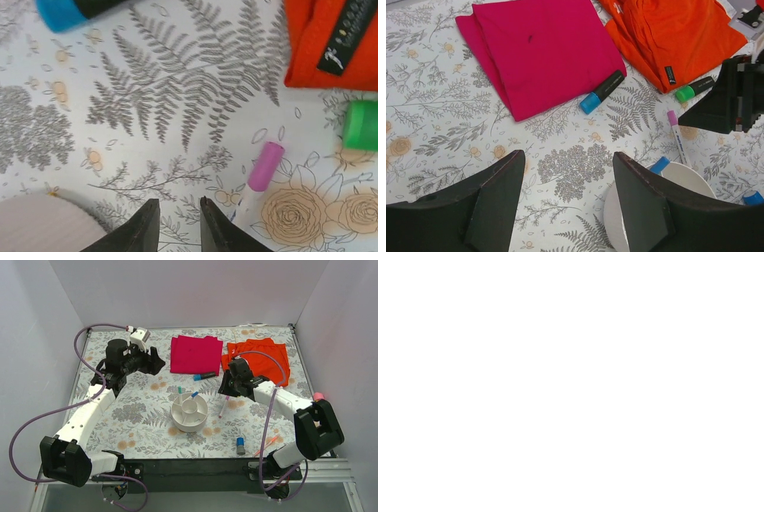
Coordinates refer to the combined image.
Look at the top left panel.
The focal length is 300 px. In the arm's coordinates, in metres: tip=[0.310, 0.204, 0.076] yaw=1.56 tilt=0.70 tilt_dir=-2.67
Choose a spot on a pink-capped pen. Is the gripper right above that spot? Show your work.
Pink-capped pen: at (266, 166)
Going straight down, the gripper lands at: (214, 173)
Offset right in the picture: about 0.035 m
Offset up in the picture: about 0.009 m
Picture right, in the arm's axes = (cos(yaw), sin(yaw)) = (cos(1.56), sin(1.56)) = (0.011, 1.000)
Picture up, in the arm's axes = (-sin(yaw), cos(yaw)) = (-1.000, 0.011)
Move = offset right * picture right + offset up * picture up = 0.035 * (0.011, 1.000) + 0.009 * (-1.000, 0.011) = (-0.009, 0.035) m
Target = tip + move = (0.310, 0.204) + (-0.009, 0.035) = (0.301, 0.239) m
Distance to move = sqrt((-0.009)^2 + 0.035^2) = 0.036 m
Lined up (within 0.02 m)? 0.036 >= 0.02, so no
